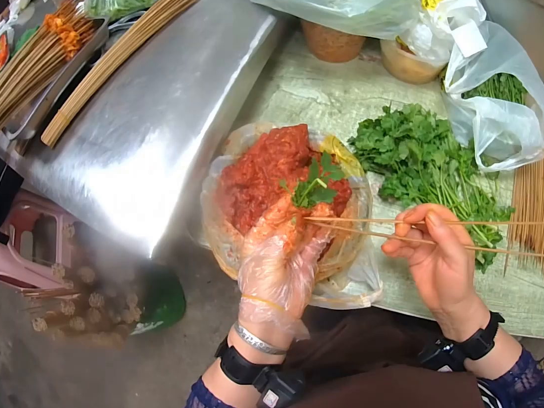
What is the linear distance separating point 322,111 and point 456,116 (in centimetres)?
23.7

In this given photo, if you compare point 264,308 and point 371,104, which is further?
point 371,104

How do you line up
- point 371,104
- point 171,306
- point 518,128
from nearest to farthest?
point 518,128 → point 371,104 → point 171,306

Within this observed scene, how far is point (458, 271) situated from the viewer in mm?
250

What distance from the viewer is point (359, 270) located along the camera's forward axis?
0.377 meters

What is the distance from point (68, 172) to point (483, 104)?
65.4 centimetres

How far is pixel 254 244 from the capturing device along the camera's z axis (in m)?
0.305

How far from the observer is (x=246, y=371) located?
0.909 ft

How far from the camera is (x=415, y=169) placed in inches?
15.57

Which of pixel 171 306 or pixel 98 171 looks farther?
pixel 171 306

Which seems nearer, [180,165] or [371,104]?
[180,165]

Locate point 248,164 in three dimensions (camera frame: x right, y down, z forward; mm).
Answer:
(-31, -51, 398)

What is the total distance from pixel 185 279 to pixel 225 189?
2.285 ft

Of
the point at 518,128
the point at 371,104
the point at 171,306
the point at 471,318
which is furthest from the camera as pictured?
the point at 171,306

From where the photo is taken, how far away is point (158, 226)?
1.119 feet

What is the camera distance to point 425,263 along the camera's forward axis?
29.8cm

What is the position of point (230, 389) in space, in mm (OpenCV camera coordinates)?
(-51, 199, 282)

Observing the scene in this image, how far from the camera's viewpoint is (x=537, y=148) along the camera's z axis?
0.328m

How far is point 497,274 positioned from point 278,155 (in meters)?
0.378

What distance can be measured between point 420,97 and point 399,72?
2.38 inches

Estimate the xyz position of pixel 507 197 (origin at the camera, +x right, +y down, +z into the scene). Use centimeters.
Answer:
(39.1, -0.2, 39.9)

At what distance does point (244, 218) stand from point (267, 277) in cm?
13.6

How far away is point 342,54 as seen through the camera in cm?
50.2
